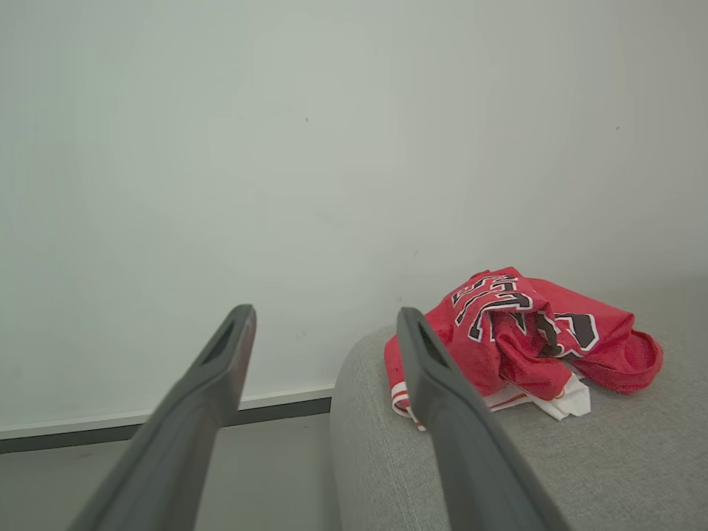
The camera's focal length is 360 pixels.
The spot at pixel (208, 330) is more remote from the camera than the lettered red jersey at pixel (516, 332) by 38 cm.
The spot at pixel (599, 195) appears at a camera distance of 71 cm.
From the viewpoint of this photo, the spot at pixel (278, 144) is 58 cm away.
